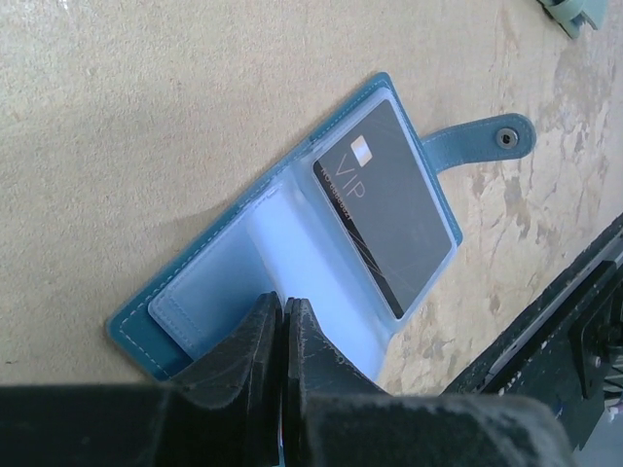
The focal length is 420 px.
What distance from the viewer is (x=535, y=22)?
300 millimetres

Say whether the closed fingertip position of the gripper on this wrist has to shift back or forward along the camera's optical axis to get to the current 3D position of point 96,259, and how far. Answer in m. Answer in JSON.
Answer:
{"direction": "back", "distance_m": 0.024}

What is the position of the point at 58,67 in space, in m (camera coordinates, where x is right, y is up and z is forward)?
(-0.071, 0.046, 0.116)

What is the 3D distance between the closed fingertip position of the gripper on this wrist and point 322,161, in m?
0.06

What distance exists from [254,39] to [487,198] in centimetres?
17.9

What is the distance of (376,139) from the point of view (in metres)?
0.19

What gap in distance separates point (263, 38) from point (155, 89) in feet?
0.16

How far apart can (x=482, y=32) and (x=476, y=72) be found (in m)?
0.03

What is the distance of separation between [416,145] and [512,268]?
0.458ft

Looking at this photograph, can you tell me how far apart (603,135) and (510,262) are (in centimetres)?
20.9

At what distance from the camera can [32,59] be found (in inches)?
4.40

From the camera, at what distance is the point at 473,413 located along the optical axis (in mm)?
32

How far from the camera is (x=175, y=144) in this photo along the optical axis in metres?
0.14

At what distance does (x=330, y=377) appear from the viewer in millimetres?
77

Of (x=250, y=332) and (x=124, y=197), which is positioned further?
(x=124, y=197)

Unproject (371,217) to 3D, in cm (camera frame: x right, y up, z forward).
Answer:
(2.6, 0.7, 18.7)

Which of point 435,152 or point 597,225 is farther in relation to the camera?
point 597,225

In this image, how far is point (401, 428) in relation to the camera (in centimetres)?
3.1

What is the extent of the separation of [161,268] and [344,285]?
0.08 m

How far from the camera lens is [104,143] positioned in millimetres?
124

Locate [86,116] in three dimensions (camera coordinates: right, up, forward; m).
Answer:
(-0.065, 0.034, 0.120)

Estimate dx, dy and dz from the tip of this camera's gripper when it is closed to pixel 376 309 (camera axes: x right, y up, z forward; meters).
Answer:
(0.038, -0.010, 0.043)

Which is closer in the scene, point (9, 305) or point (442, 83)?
point (9, 305)

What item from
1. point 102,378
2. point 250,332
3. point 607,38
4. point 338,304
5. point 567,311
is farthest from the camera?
point 607,38

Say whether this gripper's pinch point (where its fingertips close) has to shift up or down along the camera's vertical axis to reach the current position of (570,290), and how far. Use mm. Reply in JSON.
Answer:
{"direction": "down", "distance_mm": 24}

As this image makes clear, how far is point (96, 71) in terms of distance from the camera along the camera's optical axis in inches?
4.79

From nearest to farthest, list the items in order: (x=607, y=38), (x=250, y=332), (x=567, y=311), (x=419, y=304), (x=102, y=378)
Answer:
(x=250, y=332)
(x=102, y=378)
(x=419, y=304)
(x=567, y=311)
(x=607, y=38)
